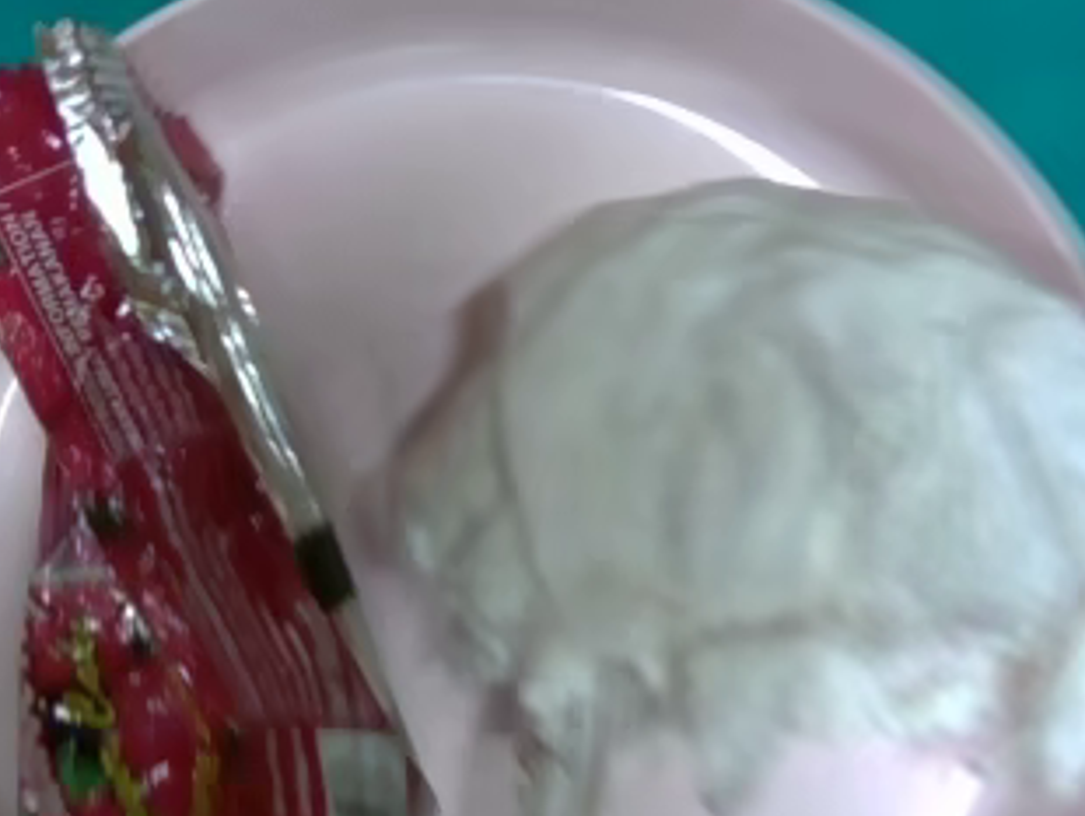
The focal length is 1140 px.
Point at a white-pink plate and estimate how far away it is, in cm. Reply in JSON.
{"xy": [691, 64], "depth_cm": 15.6}
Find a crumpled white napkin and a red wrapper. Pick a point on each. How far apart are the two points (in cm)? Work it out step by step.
Crumpled white napkin: pixel (792, 520), depth ≈ 14.0 cm
Red wrapper: pixel (162, 695), depth ≈ 15.8 cm
Offset across the image ≈ 8.5 cm
Depth offset = 15.8 - 14.0 = 1.8 cm
Total distance = sqrt(offset across the image^2 + depth offset^2) = sqrt(8.5^2 + 1.8^2) = 8.7 cm
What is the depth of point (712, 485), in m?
0.140
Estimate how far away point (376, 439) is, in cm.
16.9
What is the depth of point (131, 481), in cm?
14.5
